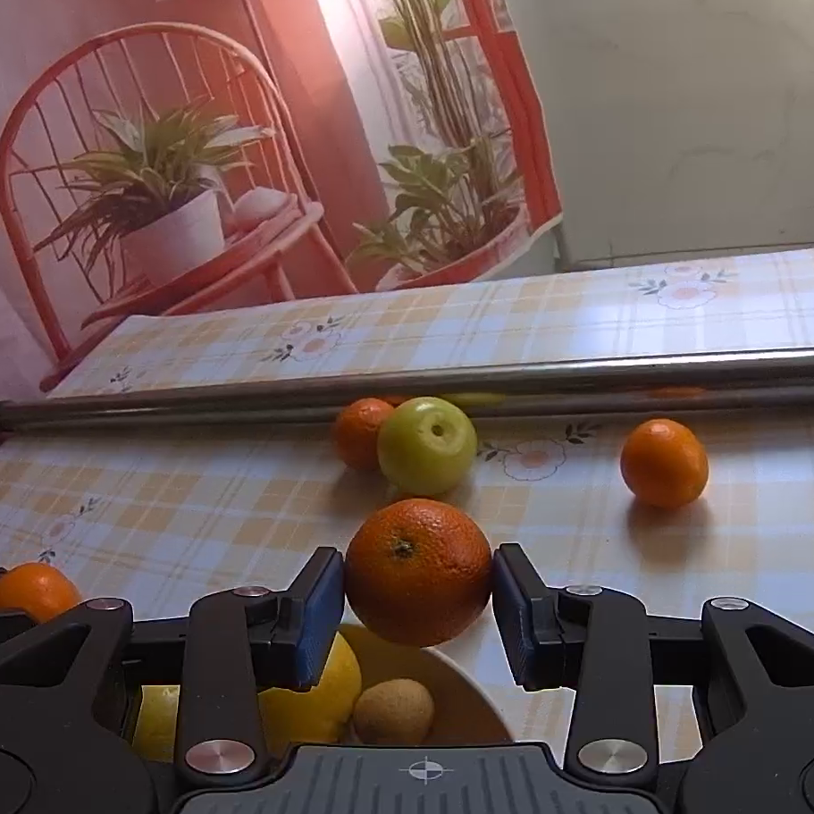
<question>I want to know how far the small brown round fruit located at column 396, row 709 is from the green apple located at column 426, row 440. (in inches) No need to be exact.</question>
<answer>about 5 in</answer>
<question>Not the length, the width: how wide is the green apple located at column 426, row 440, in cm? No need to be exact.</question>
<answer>about 4 cm</answer>
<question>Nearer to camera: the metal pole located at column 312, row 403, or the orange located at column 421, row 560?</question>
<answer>the orange</answer>
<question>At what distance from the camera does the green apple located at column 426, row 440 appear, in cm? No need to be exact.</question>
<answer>about 30 cm</answer>
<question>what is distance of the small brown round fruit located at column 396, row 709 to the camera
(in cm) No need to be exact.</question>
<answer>about 21 cm</answer>
